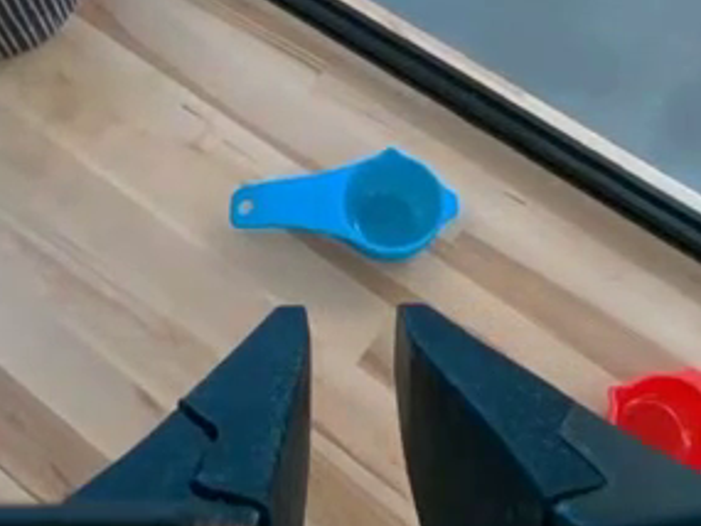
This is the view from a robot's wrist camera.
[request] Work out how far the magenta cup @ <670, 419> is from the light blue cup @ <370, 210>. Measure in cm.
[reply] Around 21.1 cm.
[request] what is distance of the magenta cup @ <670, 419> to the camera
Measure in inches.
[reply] That's 18.8 in.
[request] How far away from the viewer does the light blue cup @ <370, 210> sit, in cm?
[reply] It's about 51.0 cm away.
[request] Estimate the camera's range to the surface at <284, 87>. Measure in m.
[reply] 0.563 m from the camera.
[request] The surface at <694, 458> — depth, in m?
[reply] I'd estimate 0.470 m.
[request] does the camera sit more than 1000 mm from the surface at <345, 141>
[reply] No.
